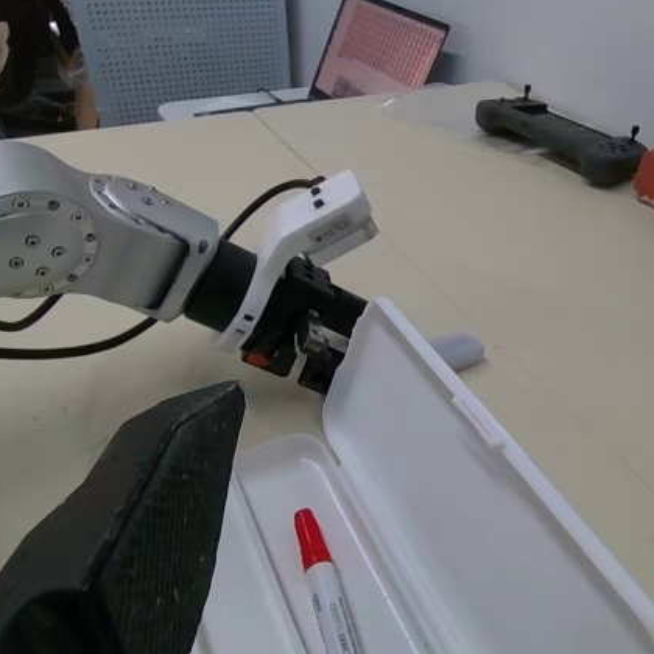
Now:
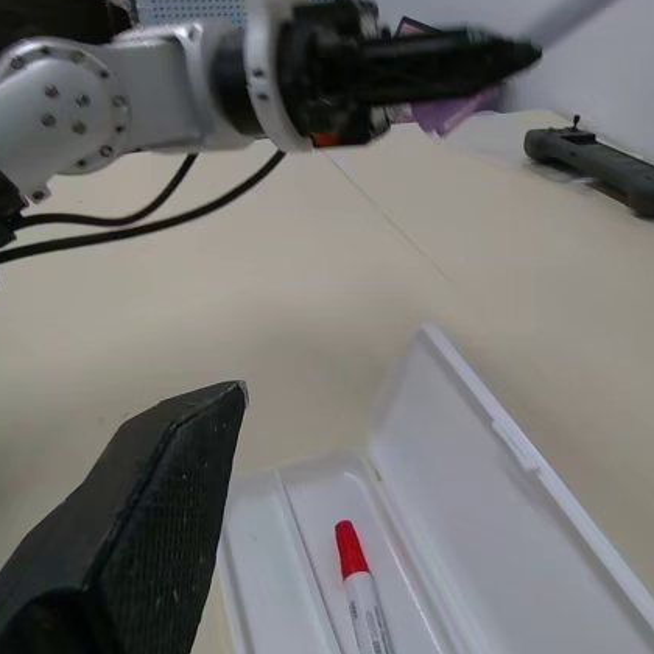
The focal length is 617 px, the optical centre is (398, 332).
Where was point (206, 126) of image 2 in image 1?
moved
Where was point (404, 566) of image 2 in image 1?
[368, 552]
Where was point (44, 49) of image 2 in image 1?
moved
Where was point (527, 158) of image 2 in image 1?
[478, 129]
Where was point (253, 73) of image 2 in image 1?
moved
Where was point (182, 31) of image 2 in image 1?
moved
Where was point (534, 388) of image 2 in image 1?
[495, 362]
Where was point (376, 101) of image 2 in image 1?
moved
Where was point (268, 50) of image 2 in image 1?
moved
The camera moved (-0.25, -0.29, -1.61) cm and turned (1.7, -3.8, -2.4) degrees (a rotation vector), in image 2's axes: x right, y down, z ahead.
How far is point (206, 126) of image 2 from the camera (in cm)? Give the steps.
Match in image 1: it moved, so can't triangulate
Depth by eye ≈ 28.7 cm
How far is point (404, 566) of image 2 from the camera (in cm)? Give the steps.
Match in image 1: (368, 552)
Lens distortion: small
Corrected for the turn = (368, 552) rotated by (-1.7, 3.8, 2.4) degrees = (399, 572)
Disparity in y = 572 − 566 = 6 px, too small to triangulate
Depth by eye ≈ 30.5 cm
